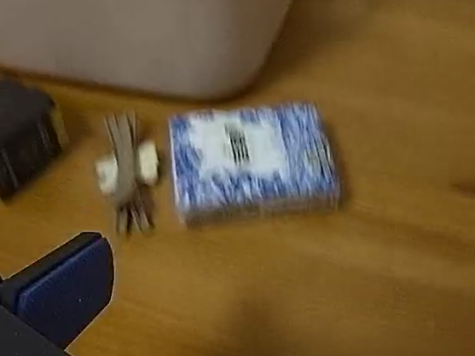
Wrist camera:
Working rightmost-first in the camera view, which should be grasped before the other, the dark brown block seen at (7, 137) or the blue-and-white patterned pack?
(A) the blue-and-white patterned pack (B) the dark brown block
(A) the blue-and-white patterned pack
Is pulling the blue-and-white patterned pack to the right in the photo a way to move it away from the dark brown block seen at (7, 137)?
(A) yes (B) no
(A) yes
